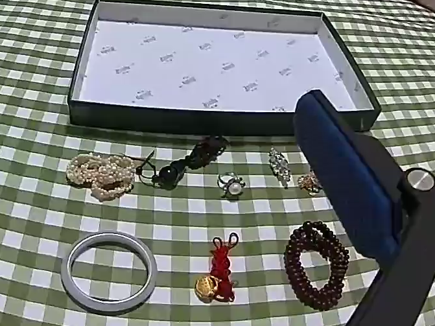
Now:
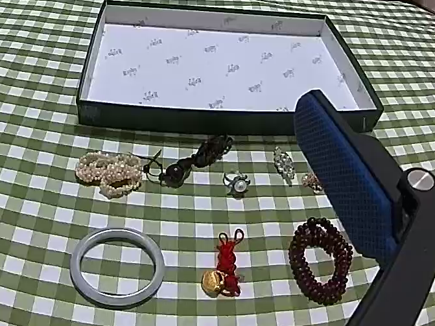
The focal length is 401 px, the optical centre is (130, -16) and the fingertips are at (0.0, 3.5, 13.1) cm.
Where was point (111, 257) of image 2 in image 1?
[103, 261]
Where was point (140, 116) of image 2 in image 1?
[133, 116]
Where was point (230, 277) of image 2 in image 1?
[224, 282]
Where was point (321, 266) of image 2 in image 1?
[317, 271]
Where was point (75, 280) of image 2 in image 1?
[66, 285]
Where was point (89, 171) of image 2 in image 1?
[81, 173]
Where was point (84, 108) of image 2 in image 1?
[76, 108]
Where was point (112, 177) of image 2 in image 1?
[104, 180]
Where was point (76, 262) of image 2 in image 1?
[67, 266]
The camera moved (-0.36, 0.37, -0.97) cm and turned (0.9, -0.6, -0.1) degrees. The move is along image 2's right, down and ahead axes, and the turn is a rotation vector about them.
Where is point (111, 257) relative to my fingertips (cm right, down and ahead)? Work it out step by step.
In image 1: (103, 261)
Lens distortion: too large to triangulate
Depth by eye ≈ 25.4 cm
Right of the camera ≈ -1.5 cm
Down from the camera ≈ 20.9 cm
From the fingertips = (right, down, depth) − fingertips = (-1.5, 20.9, 25.4) − (0.0, 3.5, 13.1) = (-1.5, 17.4, 12.3) cm
If I closed now, would that point be between the fingertips? no
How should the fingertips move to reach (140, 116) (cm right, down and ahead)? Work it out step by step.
In image 1: (133, 116)
Lens distortion: small
Without the rotation = (133, 116) rotated by (-0.9, 0.6, 0.1) degrees = (137, 123)
Parallax in y = 123 − 116 = 7 px, too small to triangulate
Depth by eye ≈ 37.2 cm
Right of the camera ≈ 0.9 cm
Down from the camera ≈ 12.7 cm
From the fingertips = (right, down, depth) − fingertips = (0.9, 12.7, 37.2) − (0.0, 3.5, 13.1) = (0.9, 9.2, 24.1) cm
If I closed now, would that point be between the fingertips? no
